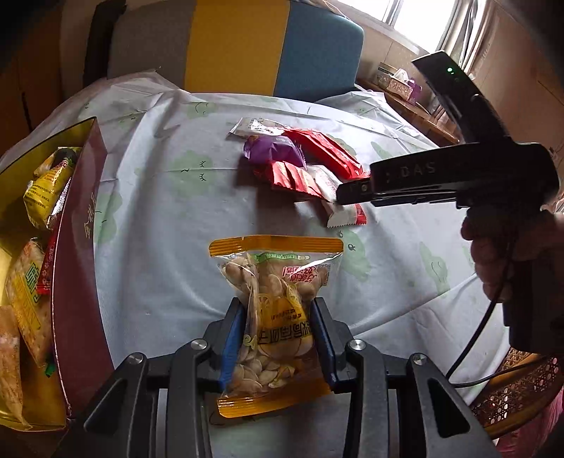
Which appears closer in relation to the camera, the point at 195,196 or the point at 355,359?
the point at 355,359

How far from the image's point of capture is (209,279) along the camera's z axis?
0.431ft

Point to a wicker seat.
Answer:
(522, 391)

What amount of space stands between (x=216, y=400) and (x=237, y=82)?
95.6 cm

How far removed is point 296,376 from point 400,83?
134.4 centimetres

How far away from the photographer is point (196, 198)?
6.52 inches

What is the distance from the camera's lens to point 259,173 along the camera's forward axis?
188 mm

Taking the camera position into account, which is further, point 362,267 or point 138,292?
point 362,267

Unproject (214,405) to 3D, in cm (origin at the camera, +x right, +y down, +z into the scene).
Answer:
(-3.3, 8.4, 8.9)

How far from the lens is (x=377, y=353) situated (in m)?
0.07

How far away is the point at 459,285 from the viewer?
18.4 cm

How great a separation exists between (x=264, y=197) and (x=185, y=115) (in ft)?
0.62

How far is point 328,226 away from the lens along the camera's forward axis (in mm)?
181

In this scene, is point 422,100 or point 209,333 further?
point 422,100

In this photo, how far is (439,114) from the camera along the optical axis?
1.00 m

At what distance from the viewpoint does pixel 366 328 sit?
0.443 feet

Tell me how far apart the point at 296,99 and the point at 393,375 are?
99.0cm

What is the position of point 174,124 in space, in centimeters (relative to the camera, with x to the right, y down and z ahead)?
(-13.1, -15.6, 22.5)
